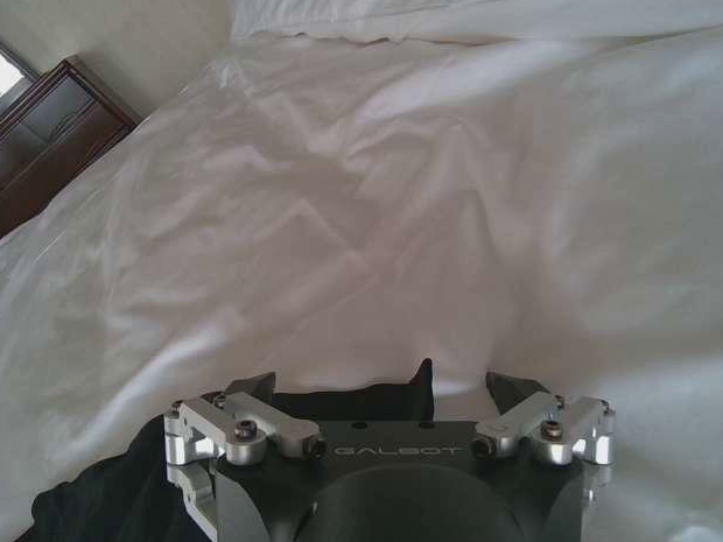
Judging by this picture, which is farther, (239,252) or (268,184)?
(268,184)

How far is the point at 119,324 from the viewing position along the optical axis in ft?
1.526

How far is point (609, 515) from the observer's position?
139 millimetres

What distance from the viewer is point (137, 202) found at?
658 mm

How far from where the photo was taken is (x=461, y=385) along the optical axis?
0.629 feet

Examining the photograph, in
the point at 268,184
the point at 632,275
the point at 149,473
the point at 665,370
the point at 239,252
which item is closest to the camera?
the point at 665,370

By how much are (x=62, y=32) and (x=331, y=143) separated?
120.73 inches

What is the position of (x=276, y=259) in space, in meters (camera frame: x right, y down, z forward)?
(-0.069, -0.009, 0.374)

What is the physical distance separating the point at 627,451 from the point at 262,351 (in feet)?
0.746

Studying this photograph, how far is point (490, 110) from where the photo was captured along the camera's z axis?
0.319 m

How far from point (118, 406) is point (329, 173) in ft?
0.877

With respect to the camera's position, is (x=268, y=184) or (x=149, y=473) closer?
(x=149, y=473)

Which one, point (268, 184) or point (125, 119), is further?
point (125, 119)

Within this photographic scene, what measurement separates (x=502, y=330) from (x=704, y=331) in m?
0.072

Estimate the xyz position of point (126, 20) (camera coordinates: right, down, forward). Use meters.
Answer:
(-1.413, -1.509, 2.741)

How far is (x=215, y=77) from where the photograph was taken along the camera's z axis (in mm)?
1074

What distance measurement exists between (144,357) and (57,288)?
1.195 feet

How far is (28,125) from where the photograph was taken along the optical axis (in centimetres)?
238.6

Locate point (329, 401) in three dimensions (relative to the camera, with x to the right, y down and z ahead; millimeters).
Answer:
(-16, 65, 225)

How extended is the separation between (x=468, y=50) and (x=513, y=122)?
10.9 cm

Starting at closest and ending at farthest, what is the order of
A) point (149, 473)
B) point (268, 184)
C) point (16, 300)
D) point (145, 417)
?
point (149, 473)
point (145, 417)
point (268, 184)
point (16, 300)

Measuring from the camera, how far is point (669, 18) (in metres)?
0.237

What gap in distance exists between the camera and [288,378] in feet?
0.853
